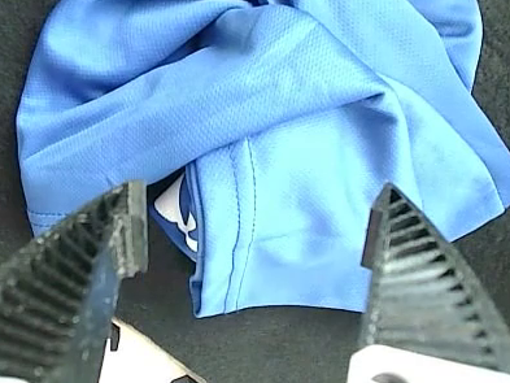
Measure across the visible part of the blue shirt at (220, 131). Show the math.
Real size ≈ 21.5 cm
Edge pixels: (18, 163), (471, 93)
Size in pixels = sqrt((471 - 18)^2 + (163 - 93)^2) = 458 px
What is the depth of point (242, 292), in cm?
26.7
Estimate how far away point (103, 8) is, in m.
0.258
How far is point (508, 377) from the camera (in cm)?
7.8
